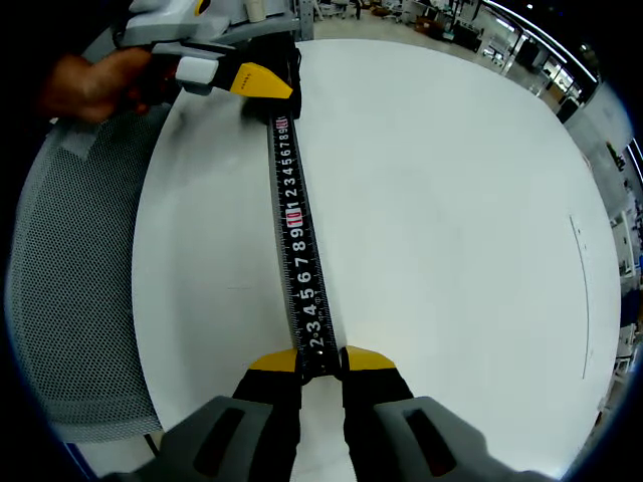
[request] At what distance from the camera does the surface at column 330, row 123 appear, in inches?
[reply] 7.1in
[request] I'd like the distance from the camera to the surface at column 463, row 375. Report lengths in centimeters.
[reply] 11.7cm
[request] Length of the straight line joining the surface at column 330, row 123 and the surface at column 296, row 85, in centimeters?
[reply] 5.1cm
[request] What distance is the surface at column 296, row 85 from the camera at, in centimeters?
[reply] 14.5cm
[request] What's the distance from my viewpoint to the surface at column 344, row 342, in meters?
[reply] 0.128m
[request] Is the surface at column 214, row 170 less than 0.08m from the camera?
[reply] no
